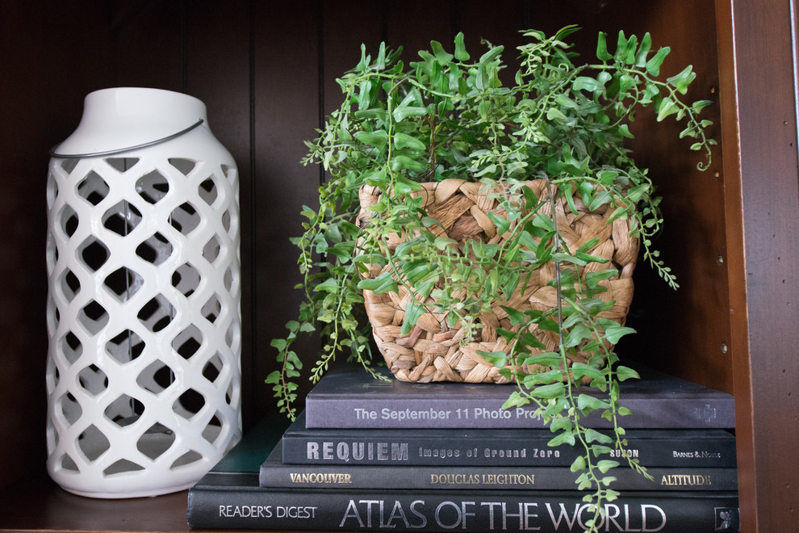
Q1. Give the depth of the woven wicker basket planter relative to the camera.
A. 20.0 inches
B. 51.8 inches
C. 83.3 inches
D. 32.2 inches
A1. A

Q2. Say whether the spot at pixel x=699, y=30 sits closer to the lens than the spot at pixel x=761, y=59 does.
A. Yes
B. No
A2. B

Q3. Can you tell how far the white ceramic vase is from the camera?
A. 106.4 inches
B. 21.3 inches
C. 36.5 inches
D. 62.3 inches
A3. B

Q4. Is the separation between the black book spine near x=485, y=478 and the camera under 11 inches?
A. No
B. Yes
A4. A

Q5. Range to the spot at pixel x=198, y=31?
A. 9.1 inches
B. 28.8 inches
C. 16.2 inches
A5. B

Q6. Along the viewing direction, how far away is the spot at pixel x=47, y=86?
A. 23.9 inches
B. 8.4 inches
C. 14.2 inches
D. 5.0 inches
A6. A

Q7. Between the black book spine near x=485, y=478 and the spot at pixel x=699, y=30, how far is it?
A. 8.8 inches
B. 5.9 inches
C. 13.2 inches
A7. C

